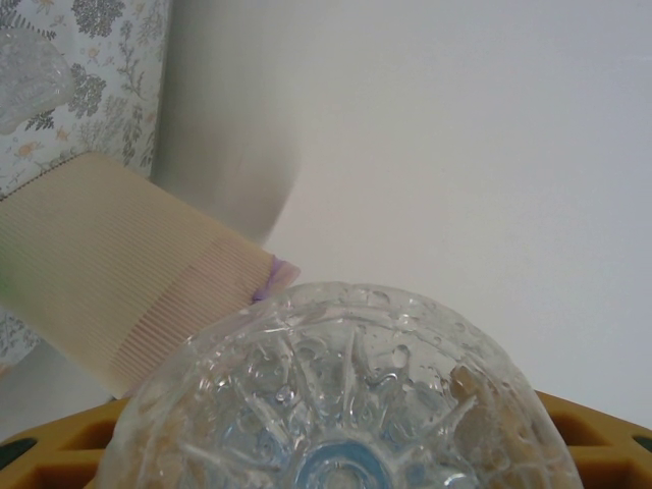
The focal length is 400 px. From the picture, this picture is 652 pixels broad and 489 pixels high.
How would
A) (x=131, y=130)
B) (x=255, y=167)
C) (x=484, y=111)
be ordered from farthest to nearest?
(x=255, y=167) > (x=131, y=130) > (x=484, y=111)

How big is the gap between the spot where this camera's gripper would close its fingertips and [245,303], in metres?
0.36

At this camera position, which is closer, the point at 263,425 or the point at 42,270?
the point at 263,425

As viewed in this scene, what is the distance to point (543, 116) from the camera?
1.404 feet

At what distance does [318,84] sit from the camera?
0.51m

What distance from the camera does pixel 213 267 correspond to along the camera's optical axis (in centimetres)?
45.6

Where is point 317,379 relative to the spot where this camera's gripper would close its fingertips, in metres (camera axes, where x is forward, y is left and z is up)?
(-0.026, 0.003, 0.012)

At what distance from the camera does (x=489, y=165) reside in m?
0.49

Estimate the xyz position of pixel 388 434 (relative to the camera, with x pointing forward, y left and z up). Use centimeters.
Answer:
(6.4, -1.1, -3.0)

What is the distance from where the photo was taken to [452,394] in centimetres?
6.7

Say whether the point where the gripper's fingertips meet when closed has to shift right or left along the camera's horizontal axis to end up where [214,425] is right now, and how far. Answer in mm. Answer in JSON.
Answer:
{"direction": "left", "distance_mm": 20}

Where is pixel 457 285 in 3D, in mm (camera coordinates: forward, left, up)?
(635, -216, -65)

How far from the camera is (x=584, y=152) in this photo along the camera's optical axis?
1.425 feet

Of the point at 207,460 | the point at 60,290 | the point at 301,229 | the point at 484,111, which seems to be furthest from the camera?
the point at 301,229

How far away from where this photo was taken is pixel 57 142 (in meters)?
0.44

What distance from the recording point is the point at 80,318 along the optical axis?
40.3 cm

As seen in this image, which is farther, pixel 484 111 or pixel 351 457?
pixel 484 111

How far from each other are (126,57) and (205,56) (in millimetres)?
121

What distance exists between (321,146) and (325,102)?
66 millimetres

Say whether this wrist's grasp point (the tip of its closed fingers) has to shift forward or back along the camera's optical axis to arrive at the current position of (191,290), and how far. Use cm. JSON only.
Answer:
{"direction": "forward", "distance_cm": 33.8}

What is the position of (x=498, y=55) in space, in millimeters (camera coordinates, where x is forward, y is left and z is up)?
(407, -181, 194)

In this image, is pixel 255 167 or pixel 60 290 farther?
pixel 255 167

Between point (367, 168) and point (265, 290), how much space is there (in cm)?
22.8

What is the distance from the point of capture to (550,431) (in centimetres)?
6.3

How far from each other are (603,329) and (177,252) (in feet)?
1.96

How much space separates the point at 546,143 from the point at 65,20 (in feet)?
1.63

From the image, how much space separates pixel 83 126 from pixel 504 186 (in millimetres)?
511
